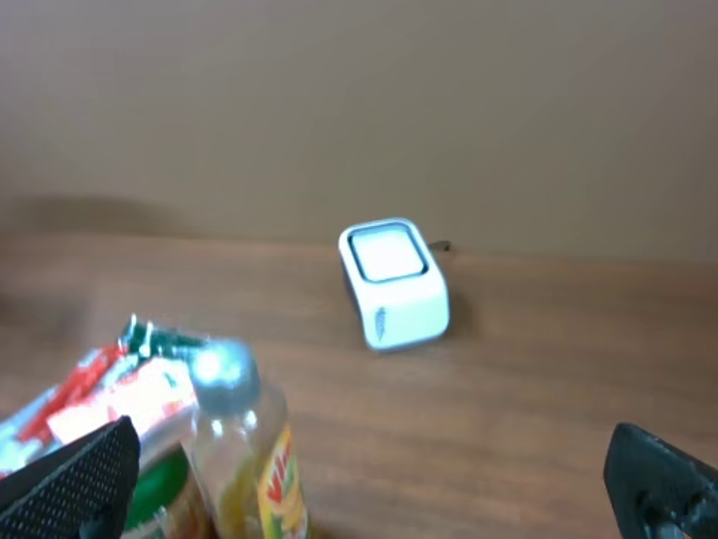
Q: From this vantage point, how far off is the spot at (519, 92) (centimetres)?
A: 54.5
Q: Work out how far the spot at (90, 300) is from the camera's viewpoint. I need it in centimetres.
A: 64.5
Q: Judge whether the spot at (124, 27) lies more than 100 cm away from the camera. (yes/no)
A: No
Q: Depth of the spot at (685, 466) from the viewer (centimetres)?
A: 7.2
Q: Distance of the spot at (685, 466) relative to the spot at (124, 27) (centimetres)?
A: 77.9
